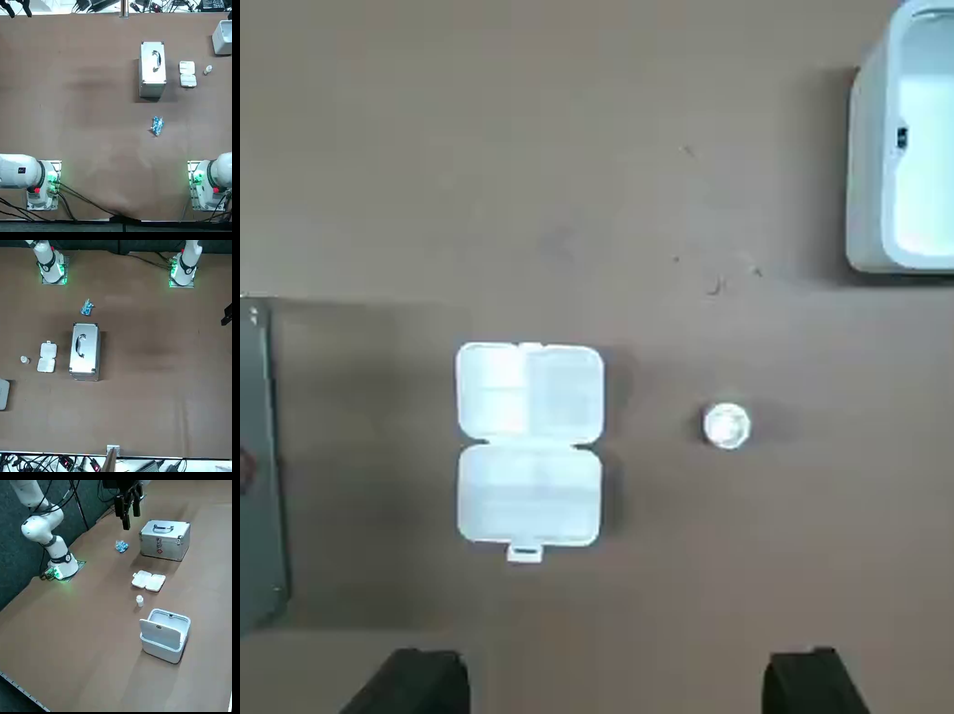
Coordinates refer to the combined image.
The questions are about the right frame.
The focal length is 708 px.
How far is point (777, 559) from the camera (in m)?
0.568
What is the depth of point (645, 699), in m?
0.592
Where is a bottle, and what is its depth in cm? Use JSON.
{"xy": [726, 426], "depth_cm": 50.6}
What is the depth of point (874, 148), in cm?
42.3
